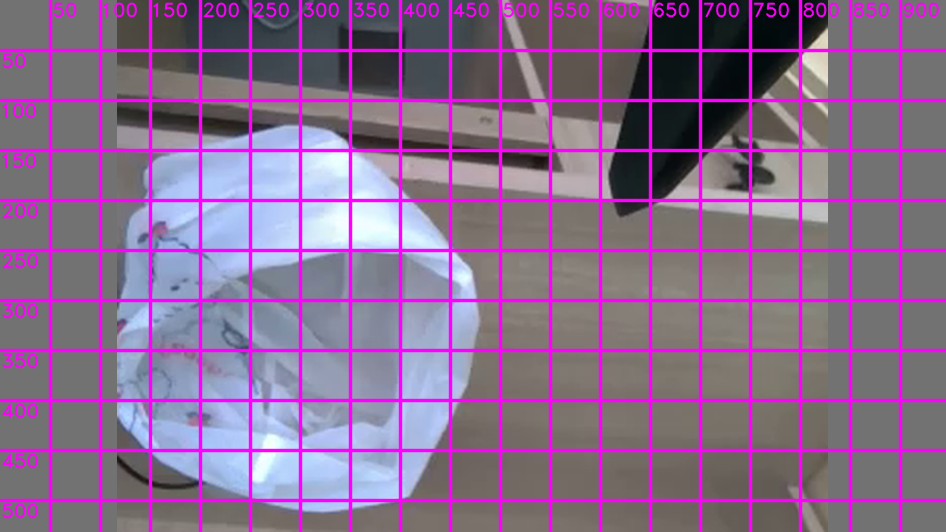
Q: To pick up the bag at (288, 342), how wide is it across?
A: I'd say 24.4 cm.
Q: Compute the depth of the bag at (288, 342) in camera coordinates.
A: It's roughly 54.3 cm from the lens.
